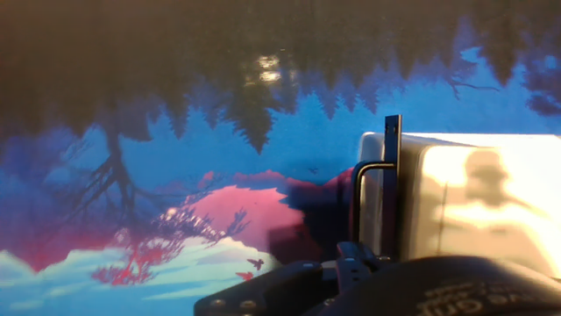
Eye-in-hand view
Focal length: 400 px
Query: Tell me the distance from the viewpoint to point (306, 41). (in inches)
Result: 16.9
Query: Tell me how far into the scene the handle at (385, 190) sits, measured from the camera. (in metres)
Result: 0.297
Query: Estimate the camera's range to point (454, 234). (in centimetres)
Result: 25.2
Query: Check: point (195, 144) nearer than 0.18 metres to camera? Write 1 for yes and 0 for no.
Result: 0
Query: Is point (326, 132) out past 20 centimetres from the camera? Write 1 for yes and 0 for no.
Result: 1
